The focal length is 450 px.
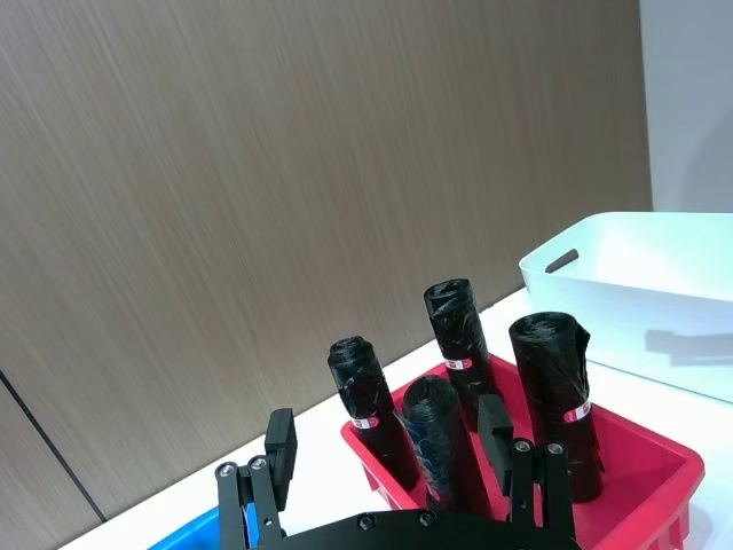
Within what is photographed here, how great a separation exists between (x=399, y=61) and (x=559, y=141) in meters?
0.311

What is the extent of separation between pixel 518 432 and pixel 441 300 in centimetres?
16.2

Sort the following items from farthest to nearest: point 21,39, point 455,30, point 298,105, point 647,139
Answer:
1. point 647,139
2. point 455,30
3. point 298,105
4. point 21,39

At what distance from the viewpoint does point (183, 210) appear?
19.56 inches

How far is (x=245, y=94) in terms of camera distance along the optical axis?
0.502 m

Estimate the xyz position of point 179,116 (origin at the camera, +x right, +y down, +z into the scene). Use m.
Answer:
(-0.202, -0.163, 0.478)

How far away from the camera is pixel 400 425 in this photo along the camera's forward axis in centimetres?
42.1

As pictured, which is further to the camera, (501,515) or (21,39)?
(21,39)

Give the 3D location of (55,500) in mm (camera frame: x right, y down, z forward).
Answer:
(-343, 253, 489)

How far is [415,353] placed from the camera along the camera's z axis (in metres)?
0.663

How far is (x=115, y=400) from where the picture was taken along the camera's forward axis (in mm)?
499

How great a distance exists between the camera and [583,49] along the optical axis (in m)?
0.708

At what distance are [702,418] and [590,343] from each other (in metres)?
0.125

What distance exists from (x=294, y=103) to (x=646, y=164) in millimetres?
669

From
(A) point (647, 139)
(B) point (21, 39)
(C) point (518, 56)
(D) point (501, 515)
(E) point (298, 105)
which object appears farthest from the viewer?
(A) point (647, 139)

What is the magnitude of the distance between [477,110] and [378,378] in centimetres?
43.0

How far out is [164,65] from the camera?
46.2 cm

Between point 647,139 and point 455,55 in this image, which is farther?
point 647,139

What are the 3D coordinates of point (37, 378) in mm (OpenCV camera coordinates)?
(-343, 113, 462)

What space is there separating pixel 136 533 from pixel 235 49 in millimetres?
538

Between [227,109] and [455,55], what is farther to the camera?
[455,55]

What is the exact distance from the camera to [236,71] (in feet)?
1.619

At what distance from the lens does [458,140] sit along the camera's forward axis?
2.088 ft
